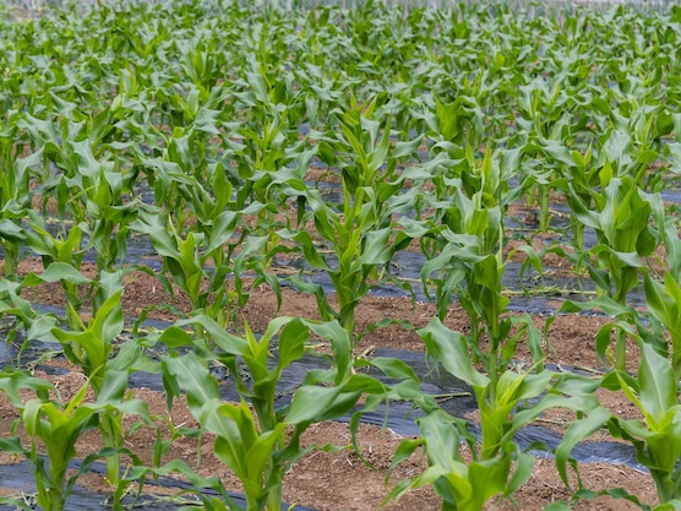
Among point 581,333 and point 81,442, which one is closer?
point 81,442

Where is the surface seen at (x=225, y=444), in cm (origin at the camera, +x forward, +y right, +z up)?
(266, -27, -44)

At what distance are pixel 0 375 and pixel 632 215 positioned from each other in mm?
2176

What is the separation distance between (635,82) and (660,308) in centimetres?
405

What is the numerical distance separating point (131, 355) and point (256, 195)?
2435mm

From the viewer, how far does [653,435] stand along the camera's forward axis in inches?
100

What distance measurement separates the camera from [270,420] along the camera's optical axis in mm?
2900

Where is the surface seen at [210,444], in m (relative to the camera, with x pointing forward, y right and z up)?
(3.55, -0.41, -0.59)

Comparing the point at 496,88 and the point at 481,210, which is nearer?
the point at 481,210

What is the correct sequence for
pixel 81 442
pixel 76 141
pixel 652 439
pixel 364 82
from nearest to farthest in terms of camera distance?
pixel 652 439
pixel 81 442
pixel 76 141
pixel 364 82

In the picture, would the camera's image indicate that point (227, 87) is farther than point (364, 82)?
No

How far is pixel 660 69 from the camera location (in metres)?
8.87

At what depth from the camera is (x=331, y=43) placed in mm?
9937

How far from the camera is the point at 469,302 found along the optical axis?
401cm

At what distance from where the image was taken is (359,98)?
8.99m

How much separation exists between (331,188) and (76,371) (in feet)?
10.1

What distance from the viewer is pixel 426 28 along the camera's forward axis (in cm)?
1121

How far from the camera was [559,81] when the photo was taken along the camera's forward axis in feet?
22.8

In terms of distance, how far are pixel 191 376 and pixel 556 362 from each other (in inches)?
76.3

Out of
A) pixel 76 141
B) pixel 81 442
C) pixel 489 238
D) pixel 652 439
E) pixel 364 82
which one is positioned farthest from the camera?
pixel 364 82

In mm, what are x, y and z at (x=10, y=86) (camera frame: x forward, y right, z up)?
(7111, -2066, 1058)

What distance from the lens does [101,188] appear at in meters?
4.31

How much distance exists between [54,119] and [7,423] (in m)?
4.25
